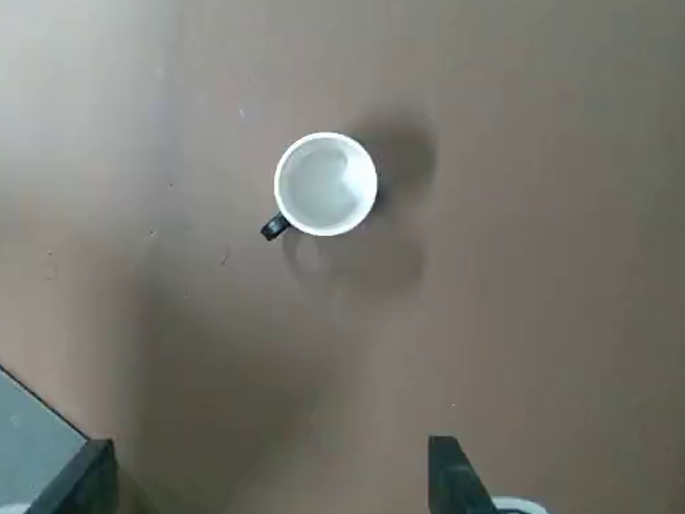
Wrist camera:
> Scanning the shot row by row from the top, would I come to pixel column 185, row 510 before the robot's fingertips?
no
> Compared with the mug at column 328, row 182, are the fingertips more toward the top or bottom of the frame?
bottom
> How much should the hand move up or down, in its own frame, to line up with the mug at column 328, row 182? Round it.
9 centimeters up
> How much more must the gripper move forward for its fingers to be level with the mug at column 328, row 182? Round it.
43 centimeters
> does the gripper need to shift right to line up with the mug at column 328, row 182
yes
